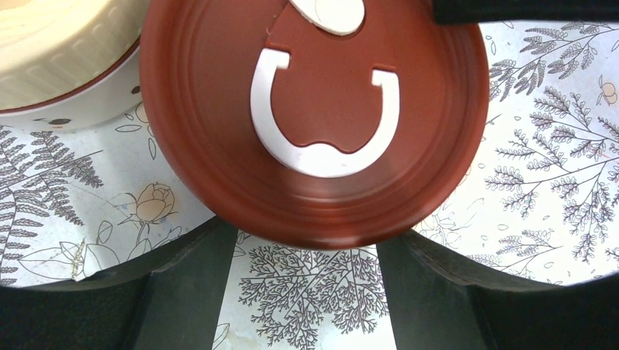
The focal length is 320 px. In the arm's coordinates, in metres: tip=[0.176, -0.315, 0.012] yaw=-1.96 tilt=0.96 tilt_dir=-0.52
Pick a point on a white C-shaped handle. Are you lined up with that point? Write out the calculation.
White C-shaped handle: at (317, 160)
Where the gripper would land, going straight down: (306, 217)
Offset right in the image: about -0.006 m, ignoring height (the point only appears right of the landing spot because of the viewpoint)
Offset up in the image: about 0.020 m
Image right, in the arm's axes = (cos(yaw), sin(yaw)) = (cos(-1.96), sin(-1.96)) = (-0.379, -0.925)
Image up, in the arm's axes = (-sin(yaw), cos(yaw)) = (0.925, -0.379)
Move = offset right * image right + offset up * image up = -0.006 * (-0.379, -0.925) + 0.020 * (0.925, -0.379) = (0.021, -0.002) m
Target = tip + move = (0.176, -0.315) + (0.021, -0.002) = (0.197, -0.317) m
Distance to move = sqrt(0.021^2 + (-0.002)^2) = 0.021 m
Lined up (within 0.02 m)? 0.021 >= 0.02, so no
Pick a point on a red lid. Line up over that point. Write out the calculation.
Red lid: at (317, 124)
Where the gripper would land, going straight down: (306, 217)
Offset right in the image: about -0.006 m, ignoring height (the point only appears right of the landing spot because of the viewpoint)
Offset up in the image: about 0.031 m
Image right, in the arm's axes = (cos(yaw), sin(yaw)) = (cos(-1.96), sin(-1.96)) = (-0.379, -0.925)
Image up, in the arm's axes = (-sin(yaw), cos(yaw)) = (0.925, -0.379)
Move = offset right * image right + offset up * image up = -0.006 * (-0.379, -0.925) + 0.031 * (0.925, -0.379) = (0.031, -0.006) m
Target = tip + move = (0.176, -0.315) + (0.031, -0.006) = (0.207, -0.321) m
Distance to move = sqrt(0.031^2 + (-0.006)^2) = 0.032 m
Lined up before the move (within 0.02 m)? 0.032 >= 0.02, so no
